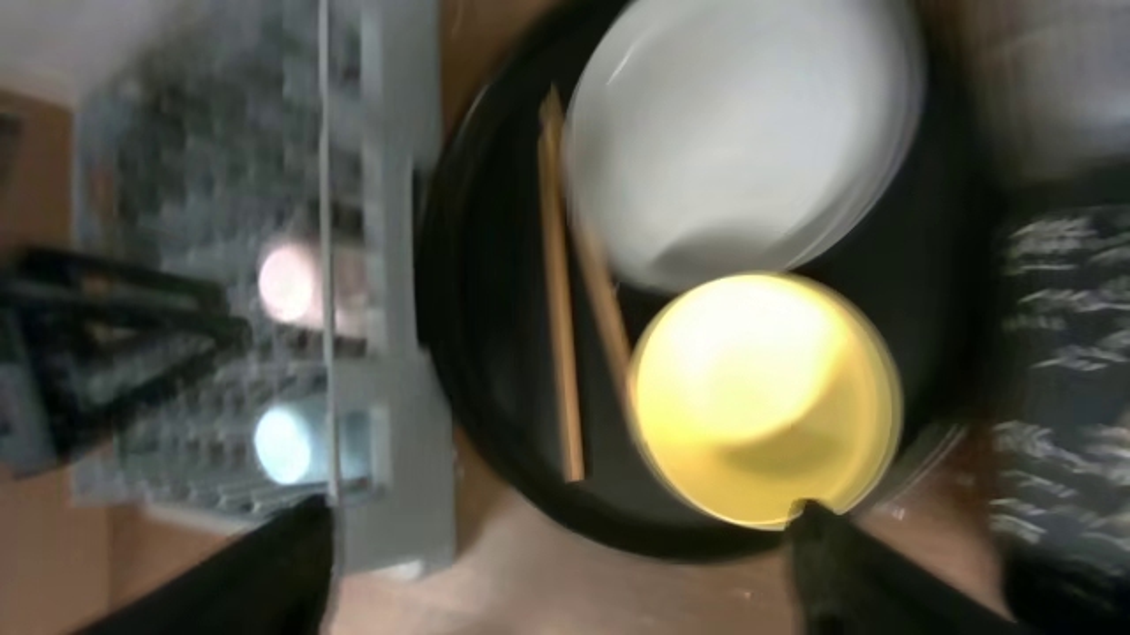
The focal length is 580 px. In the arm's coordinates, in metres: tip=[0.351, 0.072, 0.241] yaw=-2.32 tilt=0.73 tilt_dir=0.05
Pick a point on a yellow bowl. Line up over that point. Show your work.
Yellow bowl: pixel (767, 395)
Going straight down, the gripper lands at: (814, 406)
Gap right in the picture: about -0.024 m
Gap up in the picture: about 0.004 m
Picture right, in the arm's axes = (cos(yaw), sin(yaw)) = (cos(-2.32), sin(-2.32)) = (-0.681, -0.732)
Picture up, in the arm's axes = (-sin(yaw), cos(yaw)) = (0.732, -0.681)
Move = gap right * picture right + gap up * picture up = -0.024 * (-0.681, -0.732) + 0.004 * (0.732, -0.681) = (0.019, 0.015) m
Goal = tip + move = (0.351, 0.072) + (0.019, 0.015) = (0.370, 0.087) m
Distance to move = sqrt(0.019^2 + 0.015^2) = 0.024 m
Lined up already (within 0.02 m)? 0.024 >= 0.02, so no
